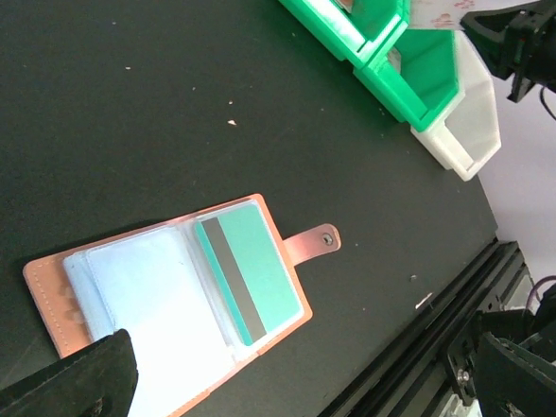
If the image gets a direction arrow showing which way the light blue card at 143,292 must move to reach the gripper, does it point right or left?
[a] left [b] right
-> [b] right
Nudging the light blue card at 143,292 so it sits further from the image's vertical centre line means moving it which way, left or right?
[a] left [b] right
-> [a] left
